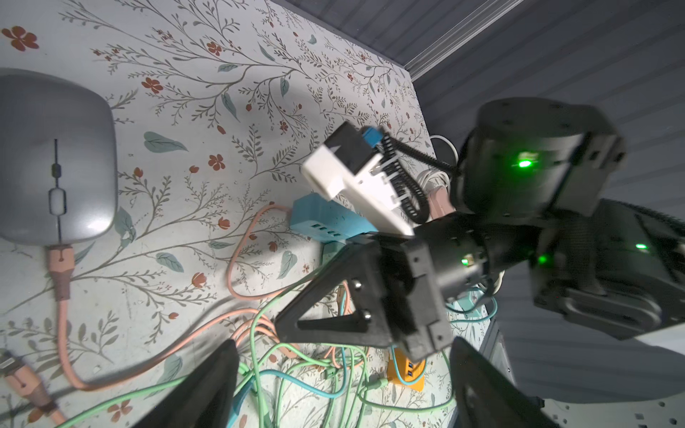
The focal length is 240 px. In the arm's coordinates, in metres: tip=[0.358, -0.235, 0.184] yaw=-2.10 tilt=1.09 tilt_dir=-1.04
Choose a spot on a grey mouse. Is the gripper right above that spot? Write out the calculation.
Grey mouse: pixel (58, 143)
Where the gripper would land: (210, 337)
Offset right in the image: about -0.122 m
Offset up in the image: about 0.109 m
Image right, in the arm's axes = (cos(yaw), sin(yaw)) = (cos(-2.10), sin(-2.10)) = (-0.505, -0.863)
Image up, in the arm's axes = (-sin(yaw), cos(yaw)) = (0.863, -0.505)
Move = offset right * image right + offset up * image up = -0.122 * (-0.505, -0.863) + 0.109 * (0.863, -0.505) = (0.156, 0.050) m
New position = tip + move = (0.358, -0.235) + (0.156, 0.050) = (0.514, -0.185) m
Distance to move = sqrt(0.156^2 + 0.050^2) = 0.164 m
Lined up (within 0.02 m)? 0.164 >= 0.02, so no
